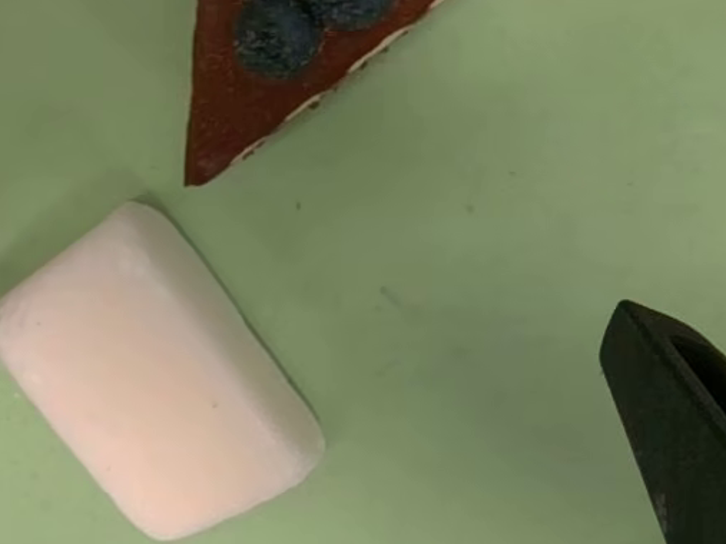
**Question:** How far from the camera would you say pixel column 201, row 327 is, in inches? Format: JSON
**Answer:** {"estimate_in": 9.0}

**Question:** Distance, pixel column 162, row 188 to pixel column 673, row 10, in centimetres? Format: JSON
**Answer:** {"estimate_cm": 12.1}

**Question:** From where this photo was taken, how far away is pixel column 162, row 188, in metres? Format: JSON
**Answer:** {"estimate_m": 0.242}

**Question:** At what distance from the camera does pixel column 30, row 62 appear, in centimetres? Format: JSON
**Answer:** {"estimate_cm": 23.6}

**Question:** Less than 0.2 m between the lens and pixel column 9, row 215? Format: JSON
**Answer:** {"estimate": false}

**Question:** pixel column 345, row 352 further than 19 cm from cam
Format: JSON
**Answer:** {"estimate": true}

